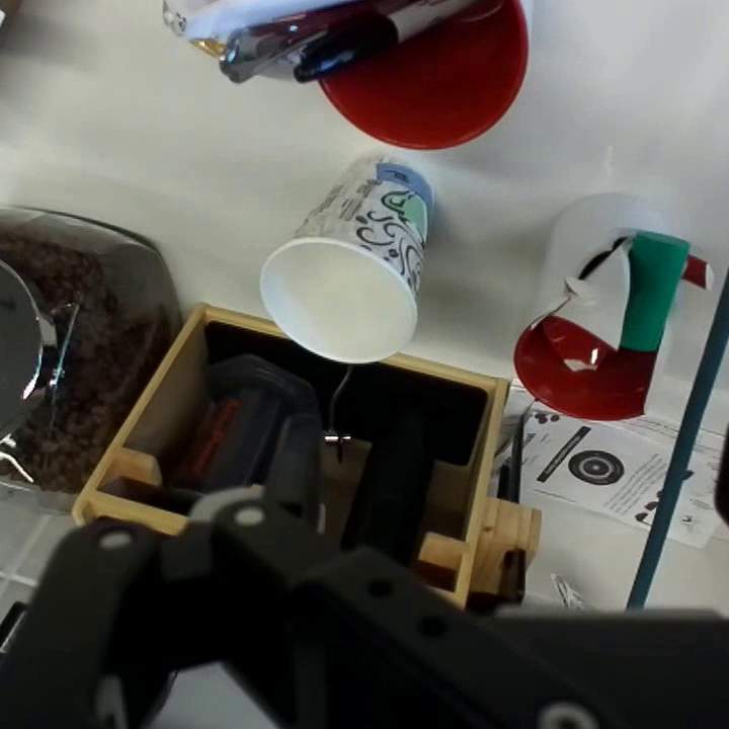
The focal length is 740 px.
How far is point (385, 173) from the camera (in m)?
0.440
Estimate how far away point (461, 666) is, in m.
0.076
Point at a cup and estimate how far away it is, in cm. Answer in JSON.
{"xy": [343, 271], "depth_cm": 39.5}
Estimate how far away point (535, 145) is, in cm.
43.0
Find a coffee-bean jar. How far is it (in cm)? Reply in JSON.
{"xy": [19, 322], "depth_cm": 45.9}
